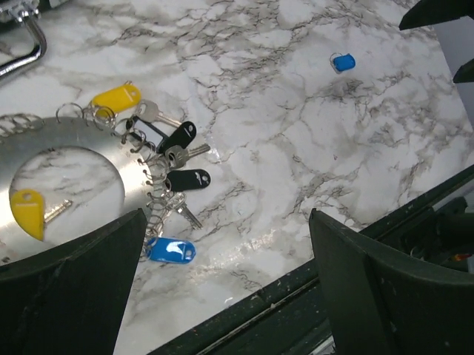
Which side border of the image, left or right, has less space between it and the yellow key seen at (x=27, y=203)?
Answer:
Left
Printed on a clear overhead transparency and flipped over, which side of the yellow key seen at (x=27, y=203) would the blue-capped key seen at (x=167, y=249) show up on, left or right?
Answer:
Left
Moving the stray blue key seen at (x=343, y=63) the greatest distance sideways to touch a side border, which border, right or left, would it touch?
Answer:
Left
Going from the top of the image toward the bottom, which do you get to later: the blue-capped key seen at (x=167, y=249) or the stray blue key seen at (x=343, y=63)?
Answer:
The blue-capped key
